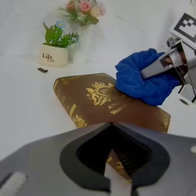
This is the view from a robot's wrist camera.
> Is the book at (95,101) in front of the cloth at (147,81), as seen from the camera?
yep
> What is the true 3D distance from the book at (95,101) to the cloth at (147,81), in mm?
127 millimeters
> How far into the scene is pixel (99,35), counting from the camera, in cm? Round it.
42 centimeters
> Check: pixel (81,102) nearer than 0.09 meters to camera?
nope
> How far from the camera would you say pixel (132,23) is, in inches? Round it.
18 inches
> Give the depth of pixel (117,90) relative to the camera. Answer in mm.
202 millimeters
